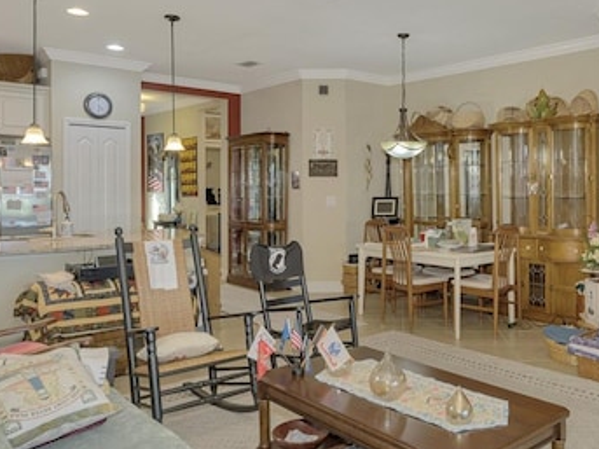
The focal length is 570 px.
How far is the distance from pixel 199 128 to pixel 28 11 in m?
4.61

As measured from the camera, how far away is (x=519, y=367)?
4024mm

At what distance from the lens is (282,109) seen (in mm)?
7238

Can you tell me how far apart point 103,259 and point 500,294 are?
3330mm

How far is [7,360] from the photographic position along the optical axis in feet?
7.15

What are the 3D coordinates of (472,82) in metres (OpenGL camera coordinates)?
(2.02, 1.65, -6.33)

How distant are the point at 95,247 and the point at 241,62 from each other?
302 centimetres

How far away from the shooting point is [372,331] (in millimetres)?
5208

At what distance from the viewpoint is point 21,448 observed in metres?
1.82

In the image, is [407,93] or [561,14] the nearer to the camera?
[561,14]

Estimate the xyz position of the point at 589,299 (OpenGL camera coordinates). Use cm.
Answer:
(229, -60, -429)

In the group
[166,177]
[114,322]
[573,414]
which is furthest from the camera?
[166,177]

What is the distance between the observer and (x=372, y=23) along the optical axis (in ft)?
15.8

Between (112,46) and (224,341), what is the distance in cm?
315

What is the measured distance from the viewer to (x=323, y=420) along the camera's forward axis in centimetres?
222

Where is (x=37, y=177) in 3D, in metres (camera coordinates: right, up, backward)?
(-2.54, 0.49, -6.07)

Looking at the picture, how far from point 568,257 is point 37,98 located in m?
5.47

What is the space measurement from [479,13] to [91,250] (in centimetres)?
357

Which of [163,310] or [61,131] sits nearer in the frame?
[163,310]

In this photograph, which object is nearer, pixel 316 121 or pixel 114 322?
pixel 114 322

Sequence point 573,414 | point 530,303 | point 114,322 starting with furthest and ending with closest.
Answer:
point 530,303, point 114,322, point 573,414

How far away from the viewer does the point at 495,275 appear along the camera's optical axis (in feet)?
15.7

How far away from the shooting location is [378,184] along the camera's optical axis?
7.26m
